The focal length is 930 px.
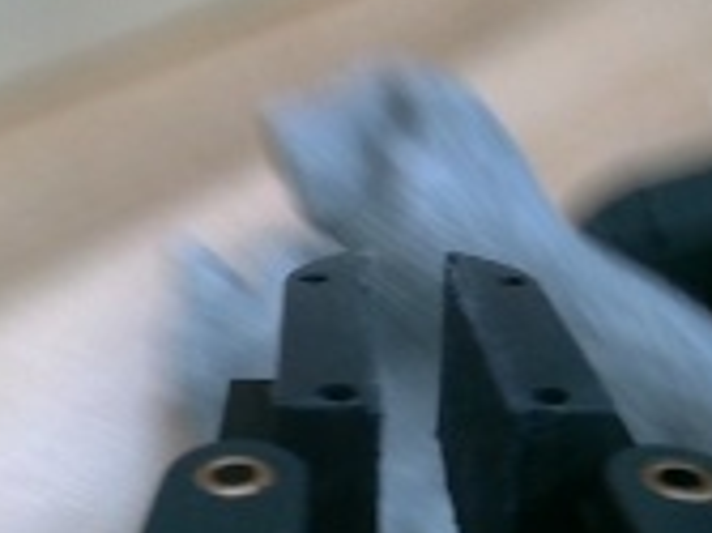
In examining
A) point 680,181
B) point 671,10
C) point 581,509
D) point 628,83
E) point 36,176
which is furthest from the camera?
point 671,10

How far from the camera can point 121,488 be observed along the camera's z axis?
138 millimetres

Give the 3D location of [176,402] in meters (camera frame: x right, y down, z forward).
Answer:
(-0.029, 0.022, 0.147)

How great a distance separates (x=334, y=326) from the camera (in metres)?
0.089

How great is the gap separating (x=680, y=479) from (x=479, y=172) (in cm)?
5.2

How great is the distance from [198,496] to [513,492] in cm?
2.6

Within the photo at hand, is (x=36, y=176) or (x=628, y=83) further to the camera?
(x=628, y=83)

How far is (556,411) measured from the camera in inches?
2.90

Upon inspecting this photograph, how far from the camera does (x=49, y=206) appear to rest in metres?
0.172

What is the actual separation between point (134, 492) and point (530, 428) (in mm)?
82

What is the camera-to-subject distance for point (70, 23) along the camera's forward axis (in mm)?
177

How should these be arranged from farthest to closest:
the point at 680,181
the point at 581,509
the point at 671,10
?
the point at 671,10, the point at 680,181, the point at 581,509

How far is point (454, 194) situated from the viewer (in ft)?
0.367

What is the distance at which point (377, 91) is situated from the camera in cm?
13.2

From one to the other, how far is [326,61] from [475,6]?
0.057 meters

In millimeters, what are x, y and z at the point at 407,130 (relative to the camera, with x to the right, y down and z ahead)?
(7, -18, 123)

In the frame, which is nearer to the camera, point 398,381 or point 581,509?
point 581,509

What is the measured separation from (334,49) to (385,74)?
0.096 metres

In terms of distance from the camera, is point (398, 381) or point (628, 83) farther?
point (628, 83)

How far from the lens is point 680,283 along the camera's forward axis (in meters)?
0.110

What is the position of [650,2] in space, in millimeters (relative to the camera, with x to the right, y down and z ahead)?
(87, -79, 281)

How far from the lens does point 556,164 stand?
21.6cm

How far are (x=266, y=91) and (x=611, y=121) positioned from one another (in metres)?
0.087
